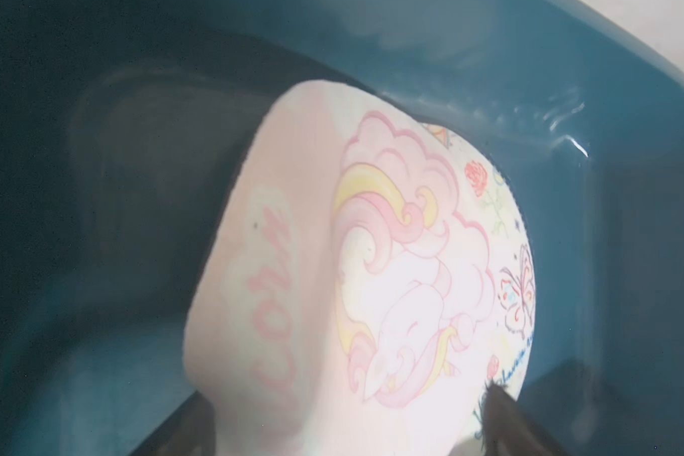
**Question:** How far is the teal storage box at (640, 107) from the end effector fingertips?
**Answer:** Around 9.0 in

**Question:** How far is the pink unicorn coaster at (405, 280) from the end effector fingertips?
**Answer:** Around 2.4 in

